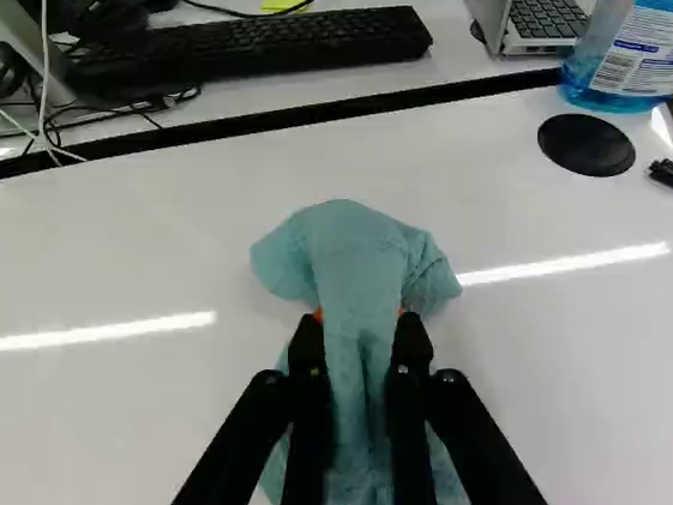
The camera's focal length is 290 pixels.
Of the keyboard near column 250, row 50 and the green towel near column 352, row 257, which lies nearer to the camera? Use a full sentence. Out of the keyboard near column 250, row 50 and the green towel near column 352, row 257, closest to the camera is the green towel.
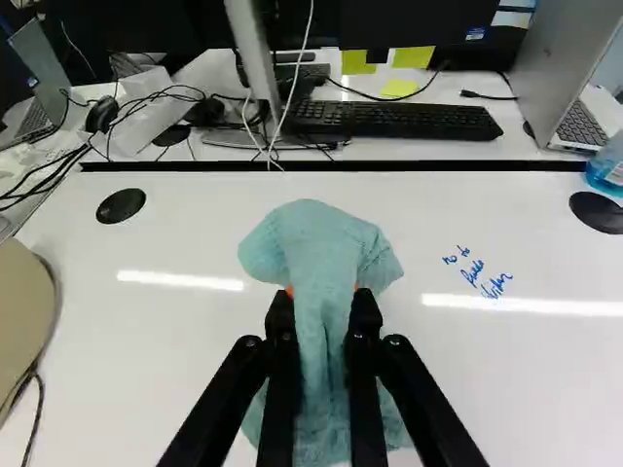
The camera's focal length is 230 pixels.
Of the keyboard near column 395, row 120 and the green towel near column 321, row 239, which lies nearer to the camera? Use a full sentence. Out of the keyboard near column 395, row 120 and the green towel near column 321, row 239, closest to the camera is the green towel.
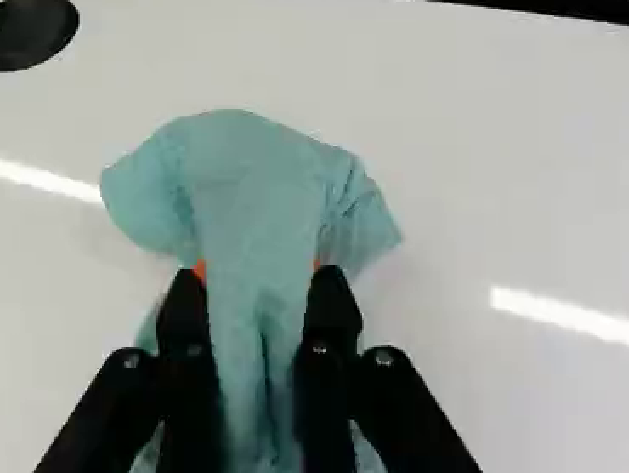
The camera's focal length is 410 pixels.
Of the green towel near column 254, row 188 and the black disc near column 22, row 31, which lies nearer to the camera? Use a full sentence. Out of the green towel near column 254, row 188 and the black disc near column 22, row 31, closest to the camera is the green towel.
